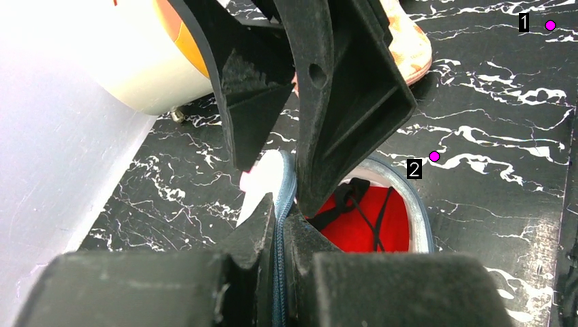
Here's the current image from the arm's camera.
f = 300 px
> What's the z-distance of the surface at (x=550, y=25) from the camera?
Somewhere near 0.385 meters.
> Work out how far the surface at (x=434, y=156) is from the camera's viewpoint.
About 0.371 meters from the camera.
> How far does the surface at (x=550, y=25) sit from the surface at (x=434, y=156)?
About 0.237 meters, straight-line.
